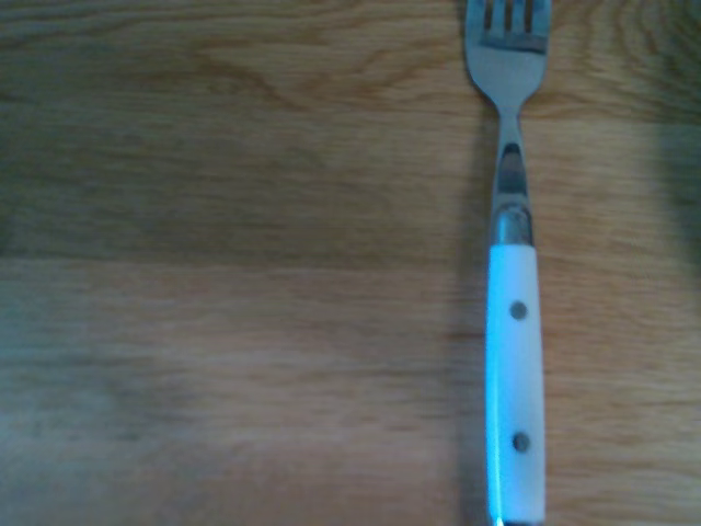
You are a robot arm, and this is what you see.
distance from the fork near <515, 329> to the surface at <656, 382> is roughly 54 millimetres
In this image, the depth of the fork near <515, 329> is roughly 192 millimetres.
The distance between the lens and the surface at <208, 203> is 219 millimetres.
The camera is separated from the surface at <658, 422> by 206 millimetres.
